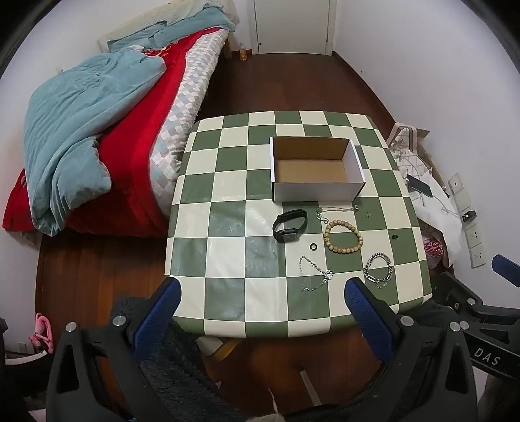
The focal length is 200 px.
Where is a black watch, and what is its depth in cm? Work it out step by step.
Position in the image: (289, 235)
Edges: (287, 211), (293, 240)
Size in the image = sqrt((293 - 287)^2 + (240 - 211)^2) = 30 px
Real size ≈ 5.6 cm
Distance = focal length * real size / size in the image = 200 * 5.6 / 30 = 37.3 cm
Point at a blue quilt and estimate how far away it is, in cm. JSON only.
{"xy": [127, 73], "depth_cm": 51.2}
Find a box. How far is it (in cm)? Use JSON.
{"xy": [309, 167], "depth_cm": 43.6}
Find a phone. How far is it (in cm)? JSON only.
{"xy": [414, 183], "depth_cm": 66.8}
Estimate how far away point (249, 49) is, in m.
1.635
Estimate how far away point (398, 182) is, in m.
0.411
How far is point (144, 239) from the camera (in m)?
0.868
